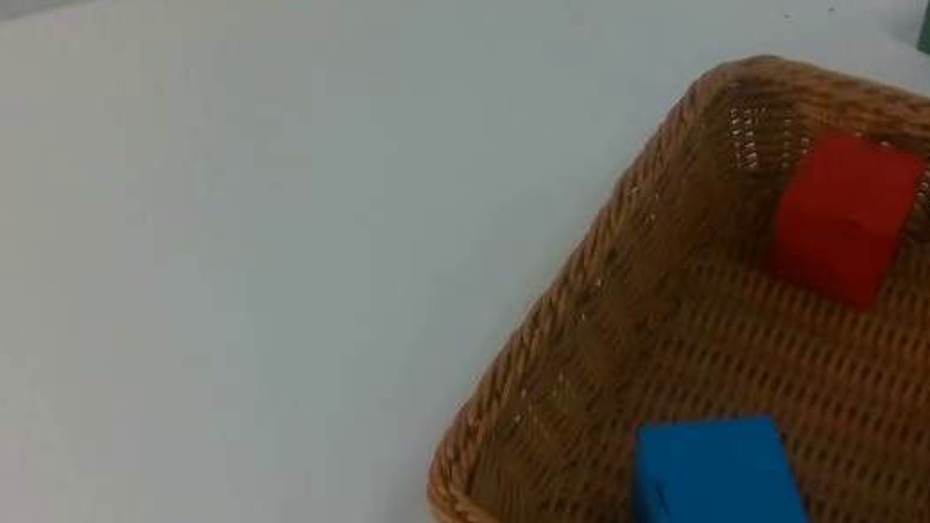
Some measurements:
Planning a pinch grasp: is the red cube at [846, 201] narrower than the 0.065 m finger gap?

Yep.

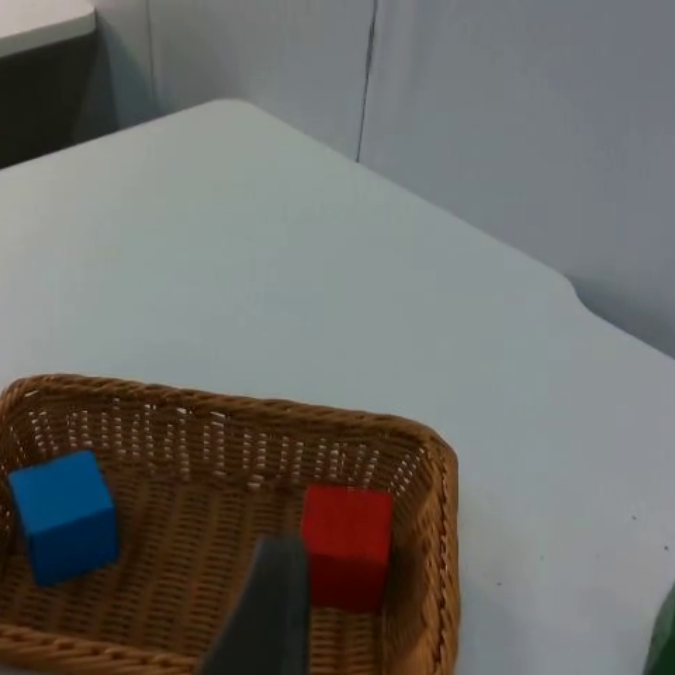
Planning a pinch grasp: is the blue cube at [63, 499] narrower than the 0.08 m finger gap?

Yep.

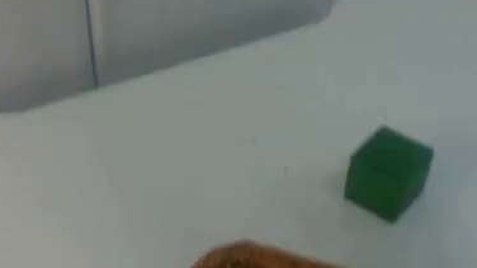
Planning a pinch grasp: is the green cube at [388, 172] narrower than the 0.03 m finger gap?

Nope.

